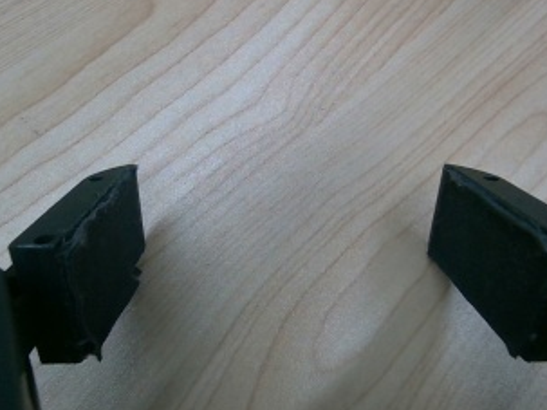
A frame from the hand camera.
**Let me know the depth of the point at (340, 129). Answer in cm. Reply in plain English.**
About 11.8 cm.

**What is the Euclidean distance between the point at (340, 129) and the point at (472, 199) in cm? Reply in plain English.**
Roughly 5.2 cm in a straight line.

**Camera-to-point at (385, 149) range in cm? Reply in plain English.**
Somewhere near 11.6 cm.

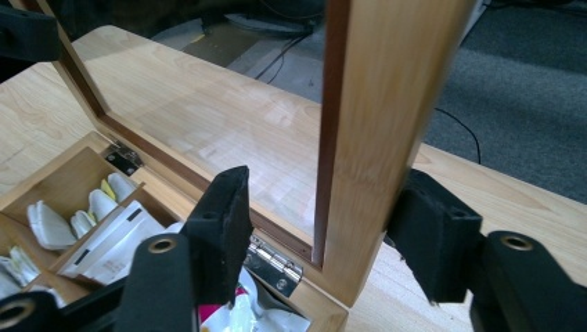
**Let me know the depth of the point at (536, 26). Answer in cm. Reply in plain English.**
About 141.3 cm.

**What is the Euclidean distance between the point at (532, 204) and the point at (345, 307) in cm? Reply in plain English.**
Roughly 19.6 cm in a straight line.

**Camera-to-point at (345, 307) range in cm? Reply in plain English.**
Somewhere near 14.2 cm.

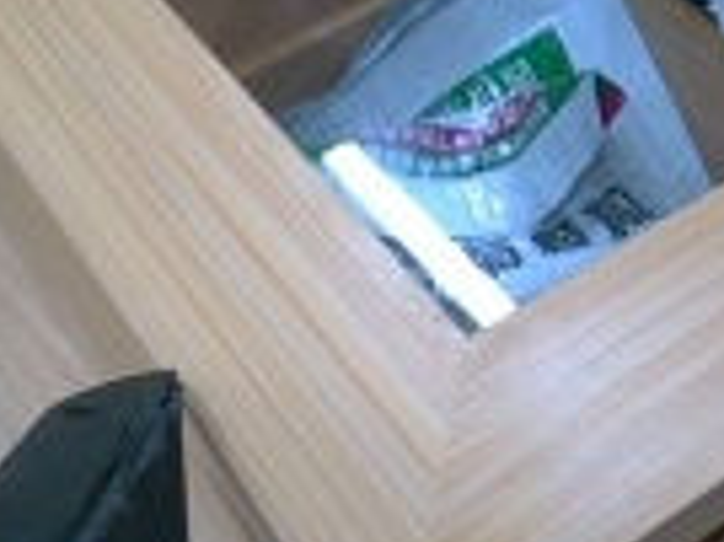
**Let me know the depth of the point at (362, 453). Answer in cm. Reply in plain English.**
About 8.2 cm.

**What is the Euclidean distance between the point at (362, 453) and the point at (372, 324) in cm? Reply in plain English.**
Roughly 1.1 cm in a straight line.

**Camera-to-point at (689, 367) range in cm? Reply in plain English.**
Somewhere near 8.4 cm.

